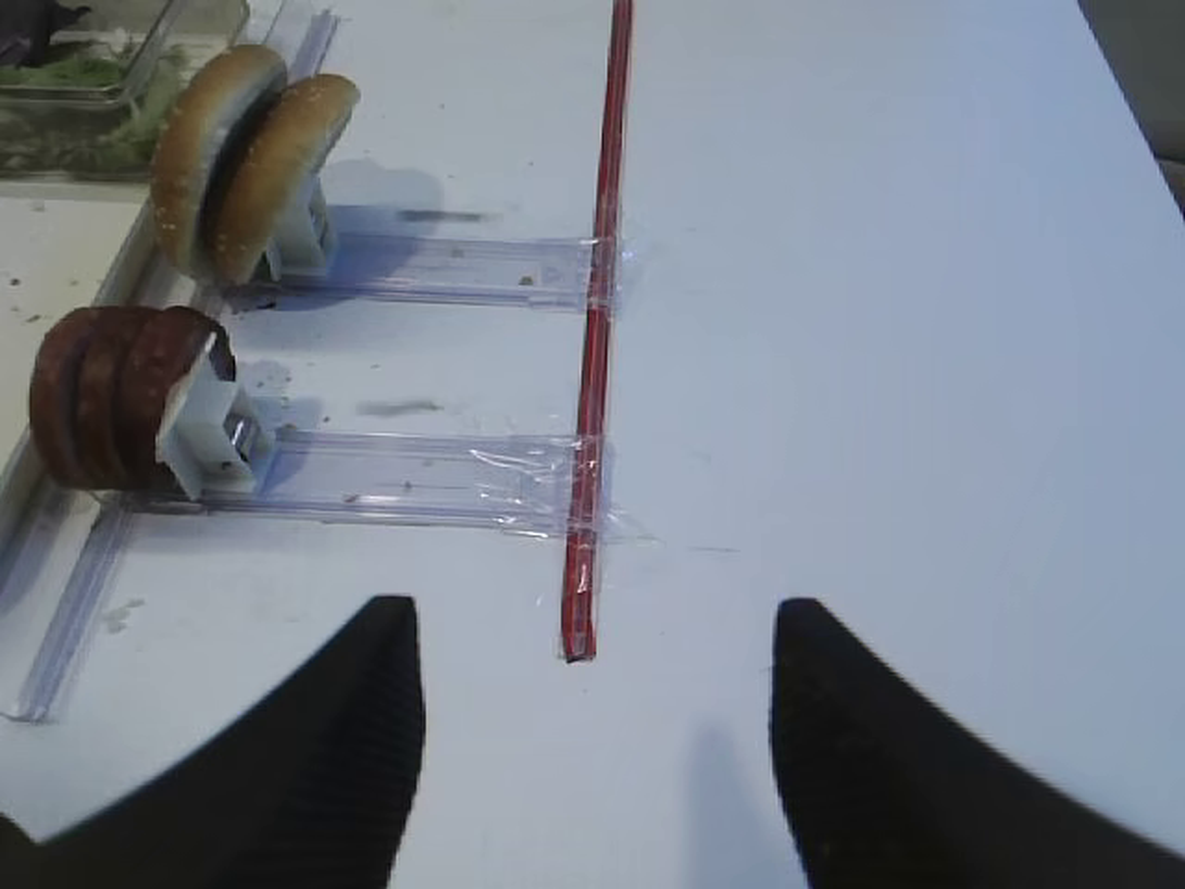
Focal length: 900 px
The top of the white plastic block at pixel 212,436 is 5.4 centimetres above the table.
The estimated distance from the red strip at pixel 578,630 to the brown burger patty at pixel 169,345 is 16.4 centimetres.
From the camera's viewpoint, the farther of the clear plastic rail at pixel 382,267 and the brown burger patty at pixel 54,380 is the clear plastic rail.
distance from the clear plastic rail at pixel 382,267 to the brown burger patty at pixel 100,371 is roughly 13.8 centimetres
